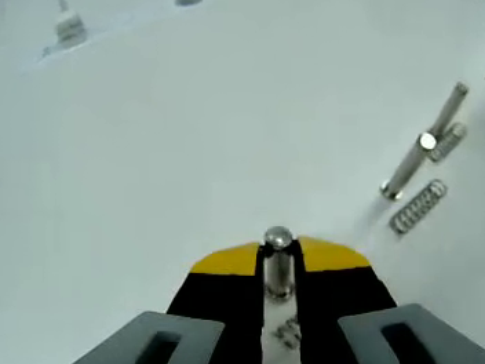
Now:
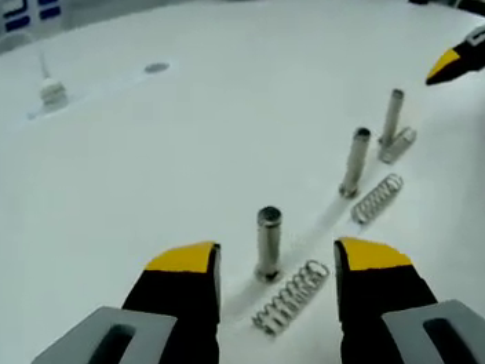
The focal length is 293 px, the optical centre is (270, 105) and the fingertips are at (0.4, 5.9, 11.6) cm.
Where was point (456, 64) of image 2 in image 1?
out of view
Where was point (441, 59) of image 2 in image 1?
out of view
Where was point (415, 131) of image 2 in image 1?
[465, 127]
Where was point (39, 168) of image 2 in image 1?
[50, 122]
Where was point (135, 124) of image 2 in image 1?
[160, 72]
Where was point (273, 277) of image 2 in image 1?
[284, 296]
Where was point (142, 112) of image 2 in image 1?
[169, 56]
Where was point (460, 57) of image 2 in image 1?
out of view
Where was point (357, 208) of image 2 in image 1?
[397, 215]
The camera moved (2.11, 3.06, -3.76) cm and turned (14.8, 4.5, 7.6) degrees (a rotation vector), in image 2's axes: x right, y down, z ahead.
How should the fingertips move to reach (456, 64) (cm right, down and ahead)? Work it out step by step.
Same point in image 1: out of view, so can't triangulate
Estimated depth ≈ 25.5 cm
Right of the camera ≈ 19.1 cm
Down from the camera ≈ -4.3 cm
Offset = (right, down, depth) - fingertips = (19.1, -4.3, 25.5) - (0.4, 5.9, 11.6) = (18.7, -10.2, 13.9) cm
Would the fingertips close on that exact spot? no
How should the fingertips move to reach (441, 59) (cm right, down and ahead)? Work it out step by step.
Same point in image 1: out of view, so can't triangulate
Estimated depth ≈ 26.6 cm
Right of the camera ≈ 17.9 cm
Down from the camera ≈ -4.8 cm
Offset = (right, down, depth) - fingertips = (17.9, -4.8, 26.6) - (0.4, 5.9, 11.6) = (17.5, -10.7, 15.0) cm
Would the fingertips close on that exact spot? no
